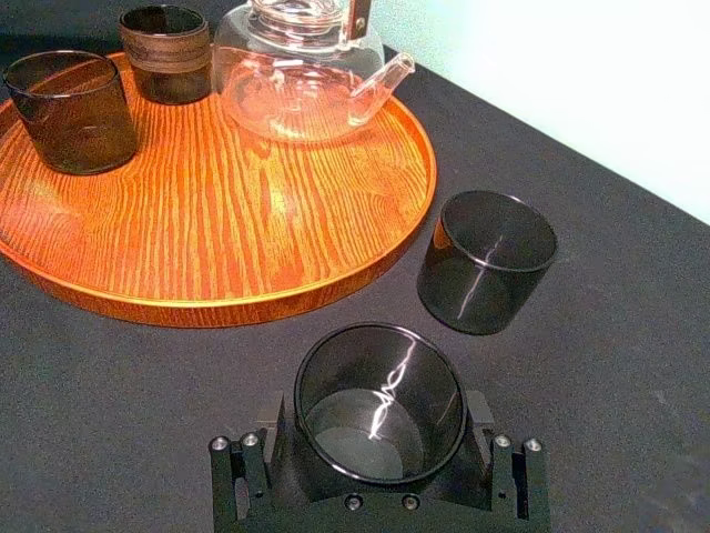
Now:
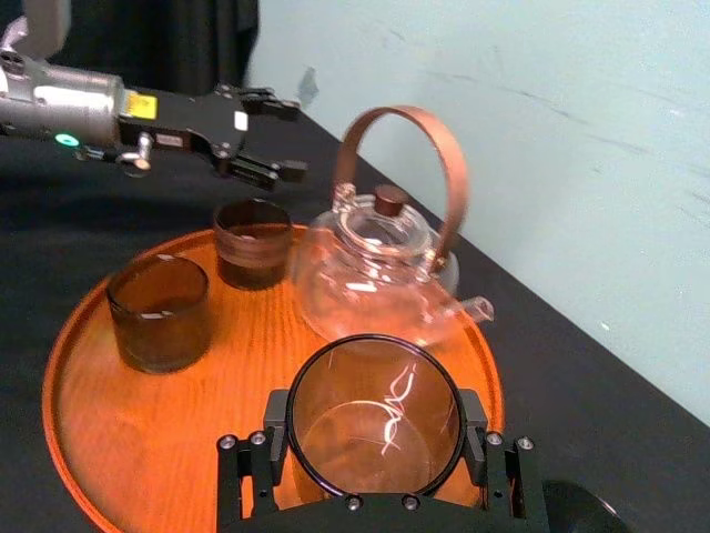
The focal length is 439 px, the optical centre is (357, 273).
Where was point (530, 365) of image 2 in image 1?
[466, 148]
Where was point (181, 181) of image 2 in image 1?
[82, 17]
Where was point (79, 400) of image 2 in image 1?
[5, 200]
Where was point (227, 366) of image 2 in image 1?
[160, 165]
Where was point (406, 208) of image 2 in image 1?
out of view
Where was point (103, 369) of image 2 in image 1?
[27, 175]
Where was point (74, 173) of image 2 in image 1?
out of view
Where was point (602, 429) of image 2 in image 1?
[533, 189]
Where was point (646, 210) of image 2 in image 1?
out of view
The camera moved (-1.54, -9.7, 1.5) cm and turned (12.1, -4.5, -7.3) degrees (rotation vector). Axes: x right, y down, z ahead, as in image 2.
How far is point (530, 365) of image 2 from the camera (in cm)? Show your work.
Same point in image 1: (466, 148)
Lens distortion: small
Corrected for the turn = (466, 148) rotated by (-12.1, 4.5, 7.3) degrees = (508, 259)
Parallax in y = 259 − 365 = -106 px
Pixels from centre = 259 − 273 = -14 px
Depth = (focal length × move down − pixels from centre × move ahead) / parallax = (439 × (-9.7) − (-14) × 1.5) / (-106) = (-4258.3 − (-21)) / (-106) = -4237.3 / (-106) = 40.0 cm
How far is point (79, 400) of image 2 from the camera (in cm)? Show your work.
Same point in image 1: (5, 200)
Lens distortion: small
Corrected for the turn = (5, 200) rotated by (-12.1, 4.5, 7.3) degrees = (70, 256)
Parallax in y = 256 − 400 = -144 px
Pixels from centre = 256 − 273 = -17 px
Depth = (focal length × move down − pixels from centre × move ahead) / parallax = (439 × (-9.7) − (-17) × 1.5) / (-144) = (-4258.3 − (-25.5)) / (-144) = -4232.8 / (-144) = 29.4 cm
